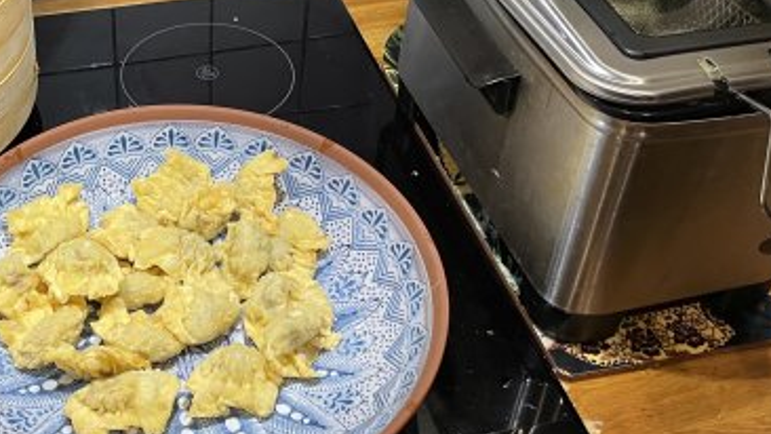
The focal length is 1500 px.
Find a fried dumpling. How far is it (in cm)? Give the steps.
Location: (123, 405)
Edges: (70, 422), (175, 388)
Apparent size = sqrt((175 - 70)^2 + (422 - 388)^2) = 110 px
Actual size: about 6.6 cm
Distance from the camera = focal length * actual size / apparent size = 1500 * 6.6 / 110 = 90.0 cm
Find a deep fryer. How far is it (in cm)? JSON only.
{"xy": [641, 100], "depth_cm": 84.4}
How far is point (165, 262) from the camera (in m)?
0.971
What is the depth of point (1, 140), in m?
1.057
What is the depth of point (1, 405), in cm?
90.2
